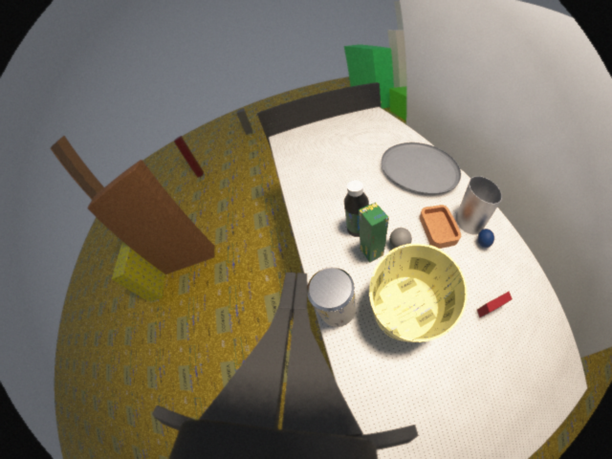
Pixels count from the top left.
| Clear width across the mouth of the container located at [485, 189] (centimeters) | 8.1 |
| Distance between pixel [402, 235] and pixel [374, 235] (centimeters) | 8.2 |
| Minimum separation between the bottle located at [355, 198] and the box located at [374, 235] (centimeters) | 2.5 |
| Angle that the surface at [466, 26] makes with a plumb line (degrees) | 0 |
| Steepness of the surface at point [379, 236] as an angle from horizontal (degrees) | 90 |
